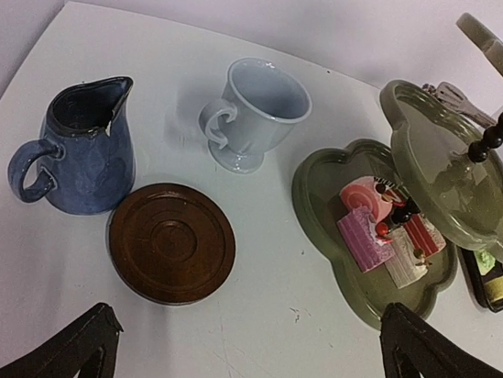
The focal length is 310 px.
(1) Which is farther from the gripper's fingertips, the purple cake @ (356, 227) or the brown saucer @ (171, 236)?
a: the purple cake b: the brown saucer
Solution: a: the purple cake
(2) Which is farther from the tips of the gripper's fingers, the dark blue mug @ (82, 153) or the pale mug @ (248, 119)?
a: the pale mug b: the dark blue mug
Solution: a: the pale mug
